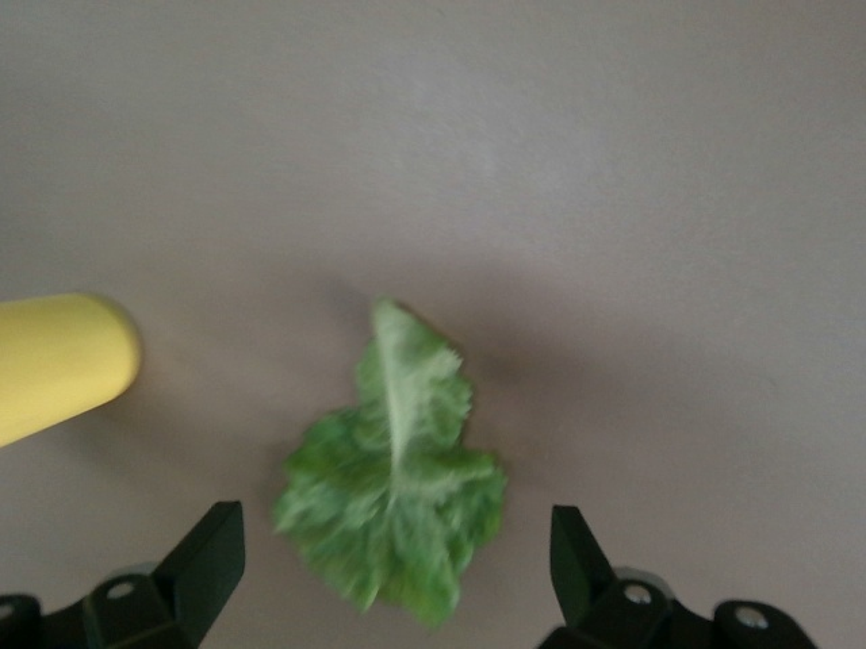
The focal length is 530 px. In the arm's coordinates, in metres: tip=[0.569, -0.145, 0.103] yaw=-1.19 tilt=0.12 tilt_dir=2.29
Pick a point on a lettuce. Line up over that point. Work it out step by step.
Lettuce: pixel (393, 507)
Spot straight below the gripper: (433, 419)
Gap right in the picture ≈ -0.021 m
Gap up in the picture ≈ -0.048 m
Picture right, in the arm's axes = (cos(yaw), sin(yaw)) = (cos(-1.19), sin(-1.19)) = (0.372, -0.928)
Picture up, in the arm's axes = (-sin(yaw), cos(yaw)) = (0.928, 0.372)
Move = gap right · picture right + gap up · picture up = -0.021 · (0.372, -0.928) + (-0.048) · (0.928, 0.372) = (-0.052, 0.002) m
Goal = tip + move = (0.569, -0.145) + (-0.052, 0.002) = (0.517, -0.143) m
Distance to move = √((-0.052)² + 0.002²) = 0.052 m
Lined up before the move (within 0.02 m)? 0.052 ≥ 0.02, so no
